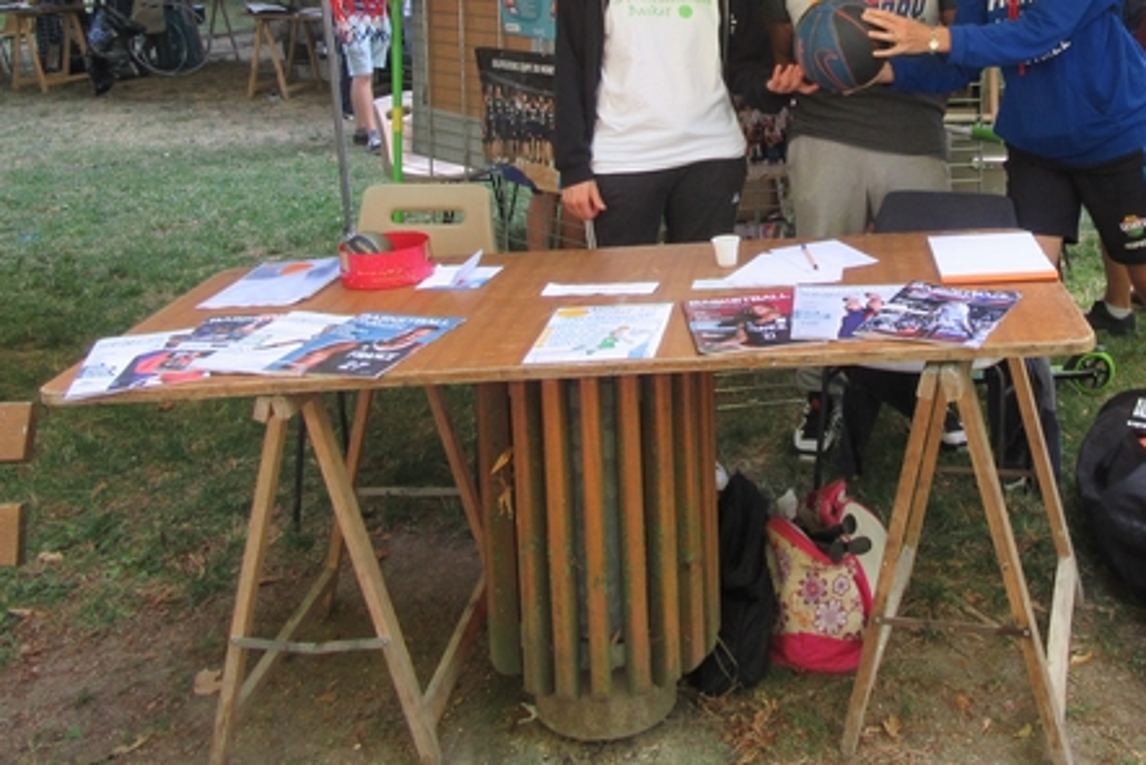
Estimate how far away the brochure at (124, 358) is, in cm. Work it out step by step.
Edges: (65, 397), (192, 329)
Real span ~ 25.9 cm
Span in pixels = sqrt((192 - 65)**2 + (397 - 329)**2) = 144 px
Focal length ~ 1330 px
Depth = focal length * real span / span in pixels = 1330 * 25.9 / 144 = 239.2 cm
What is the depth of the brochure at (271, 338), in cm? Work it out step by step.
Edges: (193, 365), (348, 316)
Real span ~ 30.6 cm
Span in pixels = sqrt((348 - 193)**2 + (365 - 316)**2) = 163 px
Depth = focal length * real span / span in pixels = 1330 * 30.6 / 163 = 249.7 cm
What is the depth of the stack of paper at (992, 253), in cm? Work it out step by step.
Edges: (933, 261), (1047, 254)
Real span ~ 24.3 cm
Span in pixels = sqrt((1047 - 933)**2 + (261 - 254)**2) = 114 px
Depth = focal length * real span / span in pixels = 1330 * 24.3 / 114 = 283.5 cm
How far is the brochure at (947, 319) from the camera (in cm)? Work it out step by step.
Edges: (854, 333), (1018, 293)
Real span ~ 31.4 cm
Span in pixels = sqrt((1018 - 854)**2 + (333 - 293)**2) = 169 px
Depth = focal length * real span / span in pixels = 1330 * 31.4 / 169 = 247.1 cm
